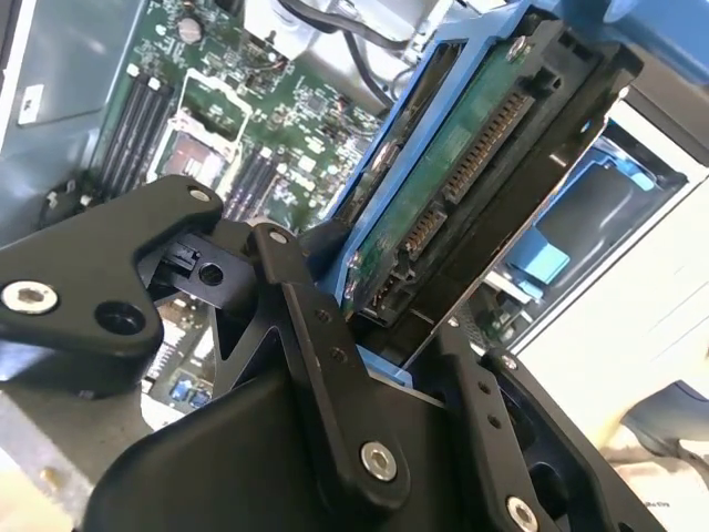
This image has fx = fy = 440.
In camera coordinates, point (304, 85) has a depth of 414 mm.
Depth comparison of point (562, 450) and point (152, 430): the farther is point (562, 450).
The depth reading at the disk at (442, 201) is 108 mm.
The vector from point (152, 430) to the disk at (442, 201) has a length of 78 mm.
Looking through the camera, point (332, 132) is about 432 mm away.
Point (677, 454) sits 1013 mm from the camera.
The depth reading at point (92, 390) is 66 mm.
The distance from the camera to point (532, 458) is 103 mm.
